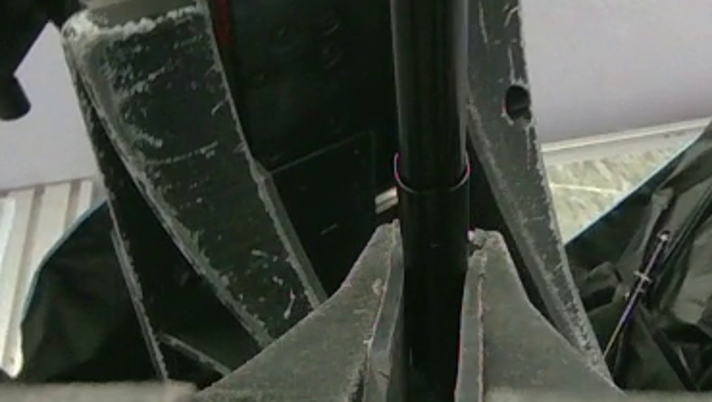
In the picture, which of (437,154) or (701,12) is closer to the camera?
(437,154)

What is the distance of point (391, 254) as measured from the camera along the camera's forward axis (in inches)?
4.97

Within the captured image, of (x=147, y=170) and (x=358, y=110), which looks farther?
(x=358, y=110)

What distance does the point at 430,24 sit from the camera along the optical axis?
0.089m

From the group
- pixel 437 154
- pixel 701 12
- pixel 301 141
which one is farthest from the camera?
pixel 701 12

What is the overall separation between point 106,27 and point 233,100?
1.07 inches

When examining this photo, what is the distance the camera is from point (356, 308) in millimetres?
106

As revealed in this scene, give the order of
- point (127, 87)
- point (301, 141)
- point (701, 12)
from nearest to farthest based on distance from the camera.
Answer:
point (127, 87) < point (301, 141) < point (701, 12)

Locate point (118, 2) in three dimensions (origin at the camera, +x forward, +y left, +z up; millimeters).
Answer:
(141, 38, 33)

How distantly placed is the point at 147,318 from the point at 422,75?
9.4cm

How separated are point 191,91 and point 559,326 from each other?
0.298ft

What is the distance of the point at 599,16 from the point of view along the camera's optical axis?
71.2 centimetres

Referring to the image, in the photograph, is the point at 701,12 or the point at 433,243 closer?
the point at 433,243

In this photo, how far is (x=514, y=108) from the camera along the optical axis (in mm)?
179

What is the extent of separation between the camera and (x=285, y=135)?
0.159 m

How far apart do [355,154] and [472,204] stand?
28mm

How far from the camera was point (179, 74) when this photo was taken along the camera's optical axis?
14.2cm

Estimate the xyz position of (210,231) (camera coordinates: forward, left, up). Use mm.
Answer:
(151, 25, -5)

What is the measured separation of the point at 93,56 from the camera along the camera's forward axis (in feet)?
0.448

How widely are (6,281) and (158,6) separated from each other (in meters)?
0.610

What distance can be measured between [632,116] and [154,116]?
733 mm

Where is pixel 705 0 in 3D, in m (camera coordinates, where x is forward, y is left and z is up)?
(0.718, -0.319, 0.183)

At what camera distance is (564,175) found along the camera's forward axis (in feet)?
2.407
